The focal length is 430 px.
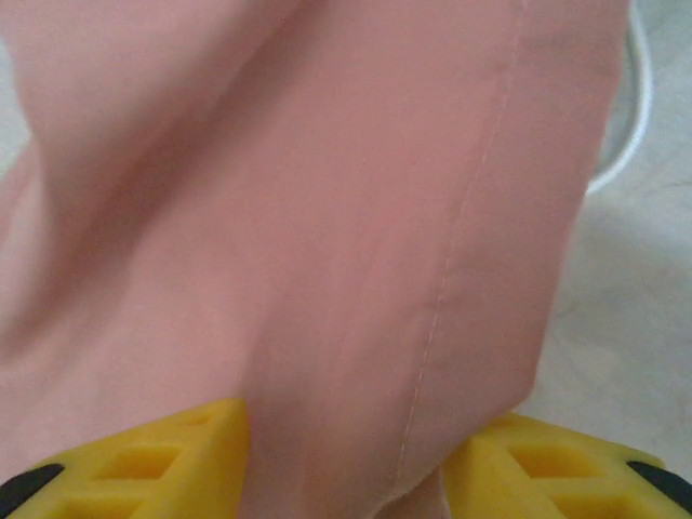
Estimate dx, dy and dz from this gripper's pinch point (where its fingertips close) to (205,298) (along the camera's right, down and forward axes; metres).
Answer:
(-0.041, -0.024, 0.036)

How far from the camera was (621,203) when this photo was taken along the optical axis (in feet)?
0.45

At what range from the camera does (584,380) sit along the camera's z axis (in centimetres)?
13.2

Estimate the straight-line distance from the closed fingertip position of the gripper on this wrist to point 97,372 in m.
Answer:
0.09

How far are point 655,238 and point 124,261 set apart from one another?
17.0cm

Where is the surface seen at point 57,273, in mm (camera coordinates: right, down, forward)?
(-95, 4, 142)

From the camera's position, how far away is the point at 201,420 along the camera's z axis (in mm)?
80

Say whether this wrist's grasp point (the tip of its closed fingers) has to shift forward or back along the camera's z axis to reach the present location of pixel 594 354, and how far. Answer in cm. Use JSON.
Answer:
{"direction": "forward", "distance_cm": 3.9}

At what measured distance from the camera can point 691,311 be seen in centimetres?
12.7

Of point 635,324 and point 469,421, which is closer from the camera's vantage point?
point 469,421

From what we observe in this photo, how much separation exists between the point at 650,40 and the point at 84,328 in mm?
211

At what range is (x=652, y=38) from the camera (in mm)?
140

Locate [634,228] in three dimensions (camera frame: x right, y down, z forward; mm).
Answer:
(94, -10, 134)

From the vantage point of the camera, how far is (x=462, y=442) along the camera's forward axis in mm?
76

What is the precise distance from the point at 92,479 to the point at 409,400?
4.9 centimetres

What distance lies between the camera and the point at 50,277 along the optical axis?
14.2 centimetres

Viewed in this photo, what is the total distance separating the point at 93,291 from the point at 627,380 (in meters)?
0.17

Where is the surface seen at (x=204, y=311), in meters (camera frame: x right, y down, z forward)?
(-0.041, 0.015, 0.128)

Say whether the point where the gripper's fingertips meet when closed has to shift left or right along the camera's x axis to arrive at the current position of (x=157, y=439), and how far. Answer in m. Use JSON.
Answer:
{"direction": "left", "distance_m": 0.032}

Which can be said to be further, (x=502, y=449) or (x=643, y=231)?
(x=643, y=231)

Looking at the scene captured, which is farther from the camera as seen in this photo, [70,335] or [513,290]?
[70,335]

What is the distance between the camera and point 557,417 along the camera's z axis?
0.13 meters

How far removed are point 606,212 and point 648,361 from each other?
48 mm

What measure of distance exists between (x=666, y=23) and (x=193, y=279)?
0.577 ft

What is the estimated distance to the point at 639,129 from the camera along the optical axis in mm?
138
